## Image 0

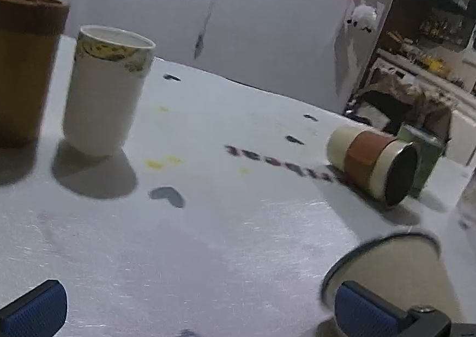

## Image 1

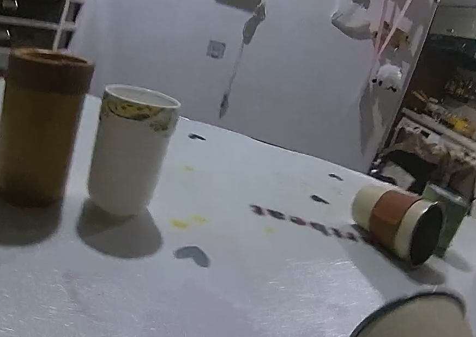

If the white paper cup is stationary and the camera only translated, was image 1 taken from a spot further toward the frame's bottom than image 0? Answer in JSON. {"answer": "no"}
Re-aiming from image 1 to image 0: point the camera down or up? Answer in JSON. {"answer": "down"}
